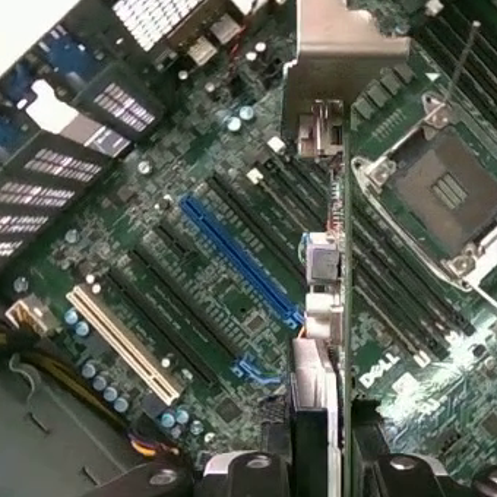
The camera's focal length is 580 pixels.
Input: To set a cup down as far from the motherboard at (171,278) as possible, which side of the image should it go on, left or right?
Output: Right
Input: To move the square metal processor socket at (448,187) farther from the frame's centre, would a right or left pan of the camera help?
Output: Left
